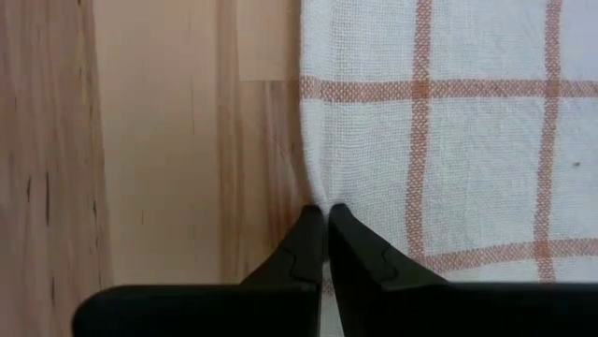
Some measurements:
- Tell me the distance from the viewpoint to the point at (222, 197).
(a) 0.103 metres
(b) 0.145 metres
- a
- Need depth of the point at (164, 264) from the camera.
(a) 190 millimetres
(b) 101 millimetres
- b
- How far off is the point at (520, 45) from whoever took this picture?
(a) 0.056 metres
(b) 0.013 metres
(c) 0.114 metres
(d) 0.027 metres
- c
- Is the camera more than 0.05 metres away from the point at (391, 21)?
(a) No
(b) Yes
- b
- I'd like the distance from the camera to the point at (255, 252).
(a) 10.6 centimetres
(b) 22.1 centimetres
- a
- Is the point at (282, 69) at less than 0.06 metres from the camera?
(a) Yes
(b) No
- b
